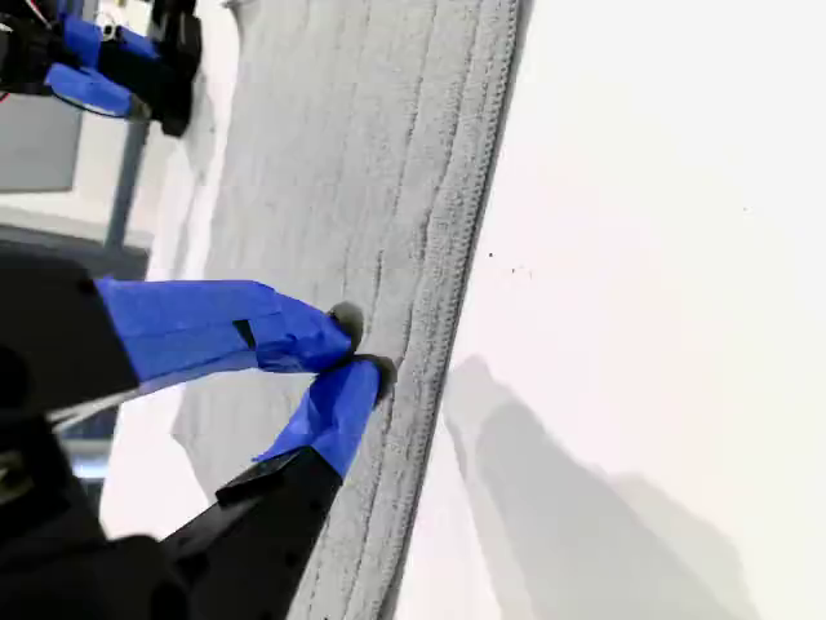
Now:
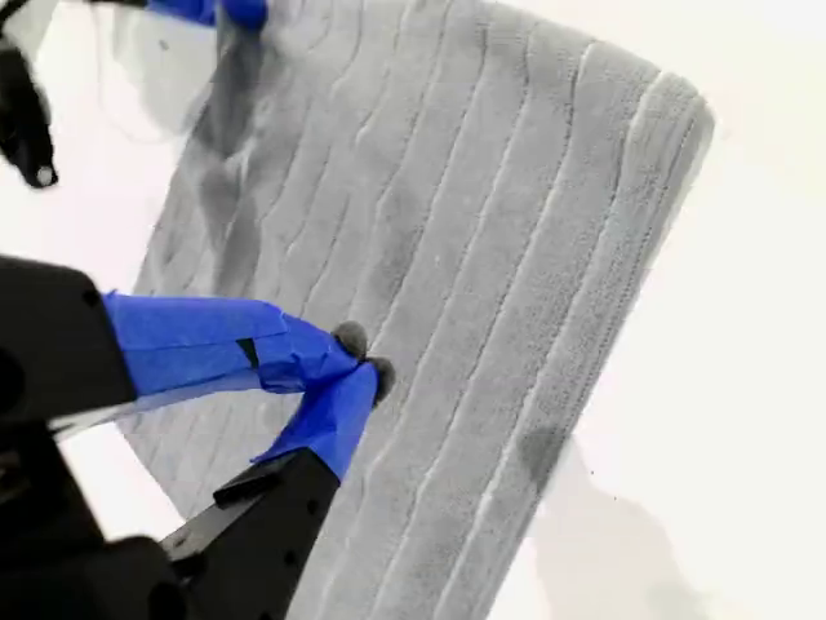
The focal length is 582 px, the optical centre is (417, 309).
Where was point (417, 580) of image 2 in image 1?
[362, 499]
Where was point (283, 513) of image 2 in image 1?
on the gripper
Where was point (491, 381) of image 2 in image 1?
[390, 226]
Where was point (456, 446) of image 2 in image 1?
[374, 318]
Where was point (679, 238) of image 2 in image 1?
out of view
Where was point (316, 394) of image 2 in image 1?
on the gripper
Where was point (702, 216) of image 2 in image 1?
out of view
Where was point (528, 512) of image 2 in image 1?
[438, 351]
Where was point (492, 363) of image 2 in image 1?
[388, 206]
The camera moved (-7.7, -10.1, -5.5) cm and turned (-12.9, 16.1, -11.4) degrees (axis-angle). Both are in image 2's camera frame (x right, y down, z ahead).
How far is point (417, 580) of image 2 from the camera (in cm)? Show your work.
In image 1: (362, 499)
Lens distortion: small
Corrected for the turn = (362, 499) rotated by (12.9, -16.1, 11.4) degrees = (169, 339)
Shift in x = 169 − 417 = -248 px
Pixels from centre = 169 − 417 = -248 px
Depth = (focal length × move right − pixels from centre × move ahead) ÷ shift = (582 × (-7.7) − (-248) × (-5.5)) ÷ (-248) = (-4481.4 − 1364) ÷ (-248) = -5845.4 ÷ (-248) = 23.6 cm
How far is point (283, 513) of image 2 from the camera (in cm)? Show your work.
In image 1: it moves with the camera, so can't triangulate
Depth ≈ 9.0 cm
